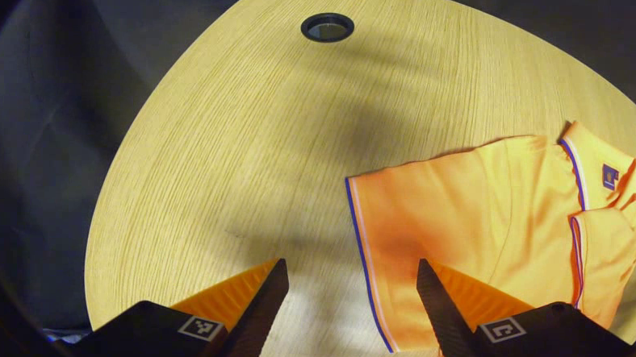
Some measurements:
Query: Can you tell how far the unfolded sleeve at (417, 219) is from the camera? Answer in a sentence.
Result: The unfolded sleeve at (417, 219) lies at roughly 17cm from the camera.
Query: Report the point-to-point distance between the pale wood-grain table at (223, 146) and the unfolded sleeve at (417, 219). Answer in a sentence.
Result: The direct distance between the pale wood-grain table at (223, 146) and the unfolded sleeve at (417, 219) works out to 16cm.
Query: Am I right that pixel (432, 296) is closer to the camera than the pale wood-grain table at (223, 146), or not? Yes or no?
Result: yes
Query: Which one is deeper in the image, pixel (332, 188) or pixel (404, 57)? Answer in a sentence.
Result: Seen from the camera, of pixel (404, 57) and pixel (332, 188) the further one is pixel (404, 57).
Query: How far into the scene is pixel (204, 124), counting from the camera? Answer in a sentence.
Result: Along the camera's viewing axis, pixel (204, 124) is 21cm out.
